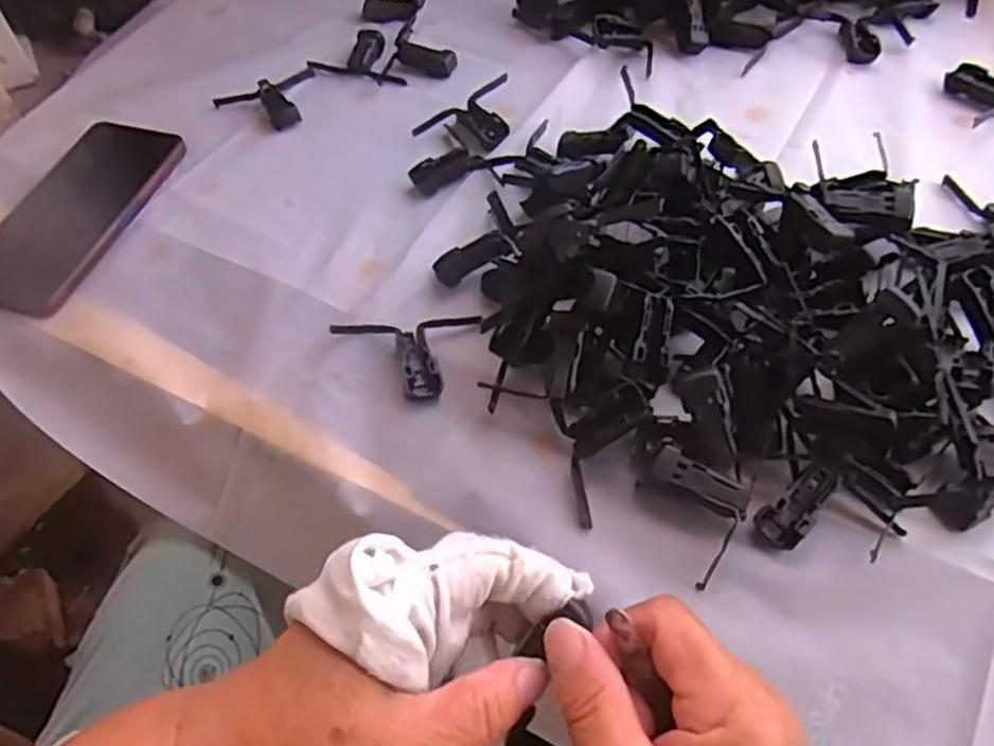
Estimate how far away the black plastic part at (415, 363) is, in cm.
42.1
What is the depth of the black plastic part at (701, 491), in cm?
35.4
